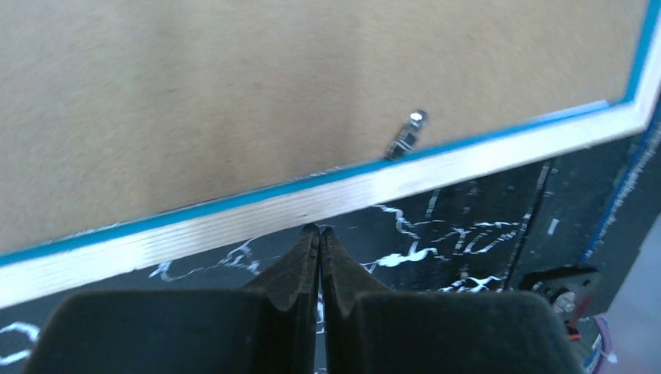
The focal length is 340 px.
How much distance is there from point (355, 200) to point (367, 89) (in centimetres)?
5.0

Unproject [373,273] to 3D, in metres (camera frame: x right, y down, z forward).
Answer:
(0.027, 0.045, 0.184)

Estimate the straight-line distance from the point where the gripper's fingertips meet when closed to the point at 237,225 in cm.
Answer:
3.5

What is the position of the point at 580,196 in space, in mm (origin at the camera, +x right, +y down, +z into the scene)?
(165, 4, 214)

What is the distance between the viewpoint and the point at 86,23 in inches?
4.05

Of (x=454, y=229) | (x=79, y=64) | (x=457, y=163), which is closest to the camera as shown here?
(x=79, y=64)

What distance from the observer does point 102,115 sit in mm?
115

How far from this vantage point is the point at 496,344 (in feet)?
0.099

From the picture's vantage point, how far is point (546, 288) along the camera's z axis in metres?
0.245

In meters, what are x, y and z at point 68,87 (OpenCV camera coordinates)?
(-0.084, -0.034, 0.109)

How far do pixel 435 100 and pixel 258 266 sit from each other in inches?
4.37

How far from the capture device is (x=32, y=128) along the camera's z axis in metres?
0.110

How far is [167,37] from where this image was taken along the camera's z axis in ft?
0.364

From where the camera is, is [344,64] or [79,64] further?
[344,64]

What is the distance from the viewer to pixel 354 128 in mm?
143

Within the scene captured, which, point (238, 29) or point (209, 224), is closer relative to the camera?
point (238, 29)

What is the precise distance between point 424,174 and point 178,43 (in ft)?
0.384

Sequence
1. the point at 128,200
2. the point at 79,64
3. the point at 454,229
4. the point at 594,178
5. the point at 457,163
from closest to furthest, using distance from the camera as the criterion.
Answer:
the point at 79,64, the point at 128,200, the point at 457,163, the point at 454,229, the point at 594,178

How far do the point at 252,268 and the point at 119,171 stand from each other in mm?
69

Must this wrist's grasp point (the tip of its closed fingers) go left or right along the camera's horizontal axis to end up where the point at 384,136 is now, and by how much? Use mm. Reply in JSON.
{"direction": "right", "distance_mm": 29}

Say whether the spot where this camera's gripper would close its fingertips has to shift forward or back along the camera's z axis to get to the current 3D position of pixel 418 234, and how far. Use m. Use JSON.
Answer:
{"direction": "forward", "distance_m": 0.032}

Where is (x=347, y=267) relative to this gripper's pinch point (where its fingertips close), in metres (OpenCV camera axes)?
(0.009, 0.004, -0.054)

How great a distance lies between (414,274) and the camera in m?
0.194

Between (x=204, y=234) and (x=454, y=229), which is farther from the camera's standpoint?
(x=454, y=229)

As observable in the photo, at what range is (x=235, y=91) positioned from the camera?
0.124 meters

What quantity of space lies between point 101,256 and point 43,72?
0.071 metres
